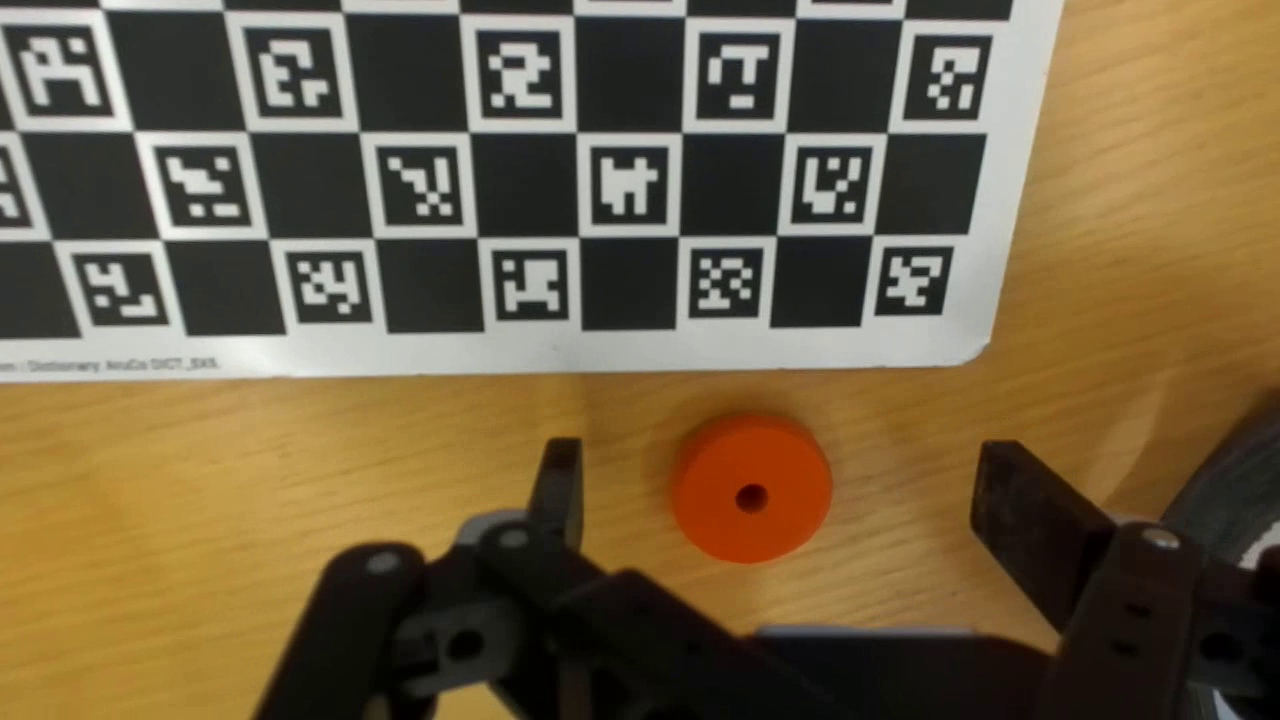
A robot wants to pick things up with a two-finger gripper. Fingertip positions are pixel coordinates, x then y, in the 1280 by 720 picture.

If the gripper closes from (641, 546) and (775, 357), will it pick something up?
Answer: No

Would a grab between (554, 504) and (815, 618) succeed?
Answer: No

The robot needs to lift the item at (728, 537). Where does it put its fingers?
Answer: [[630, 525], [870, 444]]

